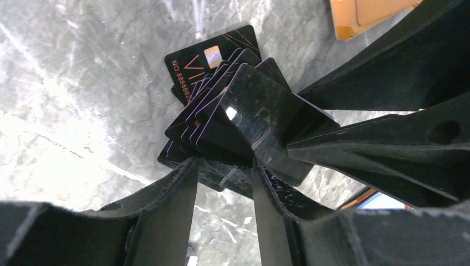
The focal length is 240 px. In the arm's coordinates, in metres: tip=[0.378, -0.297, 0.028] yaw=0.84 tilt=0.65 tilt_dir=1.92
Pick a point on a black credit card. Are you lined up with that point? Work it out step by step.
Black credit card: at (193, 62)
Going straight down, the gripper lands at: (224, 162)
Gap right in the image ≈ -0.015 m
Gap up in the image ≈ 0.060 m
Image right, in the arm's axes = (cos(yaw), sin(yaw)) = (cos(0.84), sin(0.84)) = (0.667, 0.745)
Image up, in the arm's axes = (-sin(yaw), cos(yaw)) = (-0.745, 0.667)
Move = gap right × image right + gap up × image up = -0.015 × (0.667, 0.745) + 0.060 × (-0.745, 0.667) = (-0.055, 0.029) m
New position = tip + move = (0.378, -0.297) + (-0.055, 0.029) = (0.323, -0.268) m
Length of the move = √((-0.055)² + 0.029²) = 0.062 m
Lined up (within 0.02 m)? 0.062 ≥ 0.02, so no
